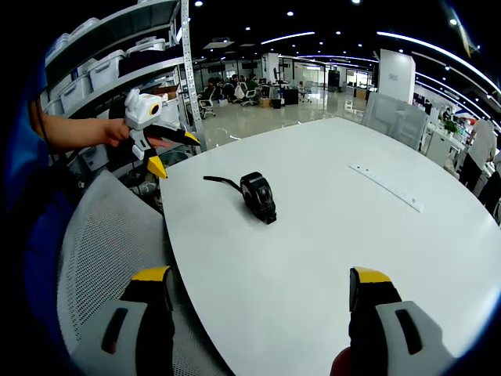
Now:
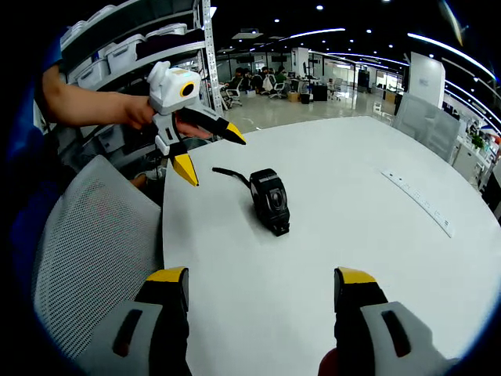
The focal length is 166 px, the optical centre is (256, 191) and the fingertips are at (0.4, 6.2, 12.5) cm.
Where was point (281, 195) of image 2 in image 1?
[267, 191]
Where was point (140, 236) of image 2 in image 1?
[148, 239]
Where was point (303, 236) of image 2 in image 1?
[290, 225]
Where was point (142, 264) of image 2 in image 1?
[153, 262]
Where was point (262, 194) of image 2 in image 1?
[253, 191]
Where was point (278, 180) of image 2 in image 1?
[264, 180]
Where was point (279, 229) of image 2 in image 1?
[269, 218]
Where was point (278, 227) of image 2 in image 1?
[267, 217]
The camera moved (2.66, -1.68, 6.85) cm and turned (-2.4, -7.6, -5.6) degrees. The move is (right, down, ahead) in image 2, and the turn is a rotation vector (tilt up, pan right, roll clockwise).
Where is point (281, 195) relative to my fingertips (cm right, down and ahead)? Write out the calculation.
Same point in image 1: (267, 191)
Lens distortion: small
With the camera's turn undone = (267, 191) rotated by (2.4, 7.6, 5.6) degrees = (290, 186)
Parallax in x = 290 - 281 = 9 px, too small to triangulate
Estimated depth ≈ 25.7 cm
Right of the camera = (x - centre x) × depth / focal length = (281 - 256) × 25.7 / 166 = 3.9 cm
Down from the camera = (y - centre y) × depth / focal length = (195 - 191) × 25.7 / 166 = 0.6 cm
From the fingertips = (right, down, depth) - fingertips = (3.9, 0.6, 25.7) - (0.4, 6.2, 12.5) = (3.5, -5.6, 13.2) cm
Between the fingers? no
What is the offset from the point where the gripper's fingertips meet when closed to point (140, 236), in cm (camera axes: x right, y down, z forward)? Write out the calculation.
Same point in image 1: (148, 239)
Lens distortion: too large to triangulate
Estimated depth ≈ 25.6 cm
Right of the camera ≈ -22.6 cm
Down from the camera ≈ 8.7 cm
From the fingertips = (right, down, depth) - fingertips = (-22.6, 8.7, 25.6) - (0.4, 6.2, 12.5) = (-23.0, 2.5, 13.1) cm
Between the fingers? no
